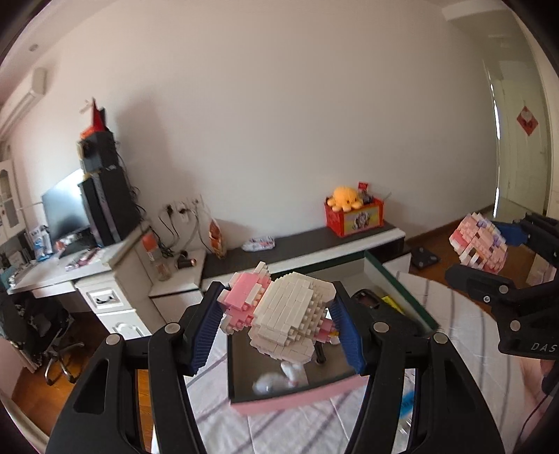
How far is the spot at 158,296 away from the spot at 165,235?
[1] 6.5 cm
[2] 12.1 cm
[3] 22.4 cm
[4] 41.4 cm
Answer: 4
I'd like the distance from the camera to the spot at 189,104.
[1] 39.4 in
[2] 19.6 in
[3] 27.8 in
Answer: 1
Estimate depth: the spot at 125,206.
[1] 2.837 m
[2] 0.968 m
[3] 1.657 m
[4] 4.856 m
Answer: 2
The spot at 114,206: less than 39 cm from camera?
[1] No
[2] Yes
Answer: 1
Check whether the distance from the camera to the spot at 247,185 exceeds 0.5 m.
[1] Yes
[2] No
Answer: 1
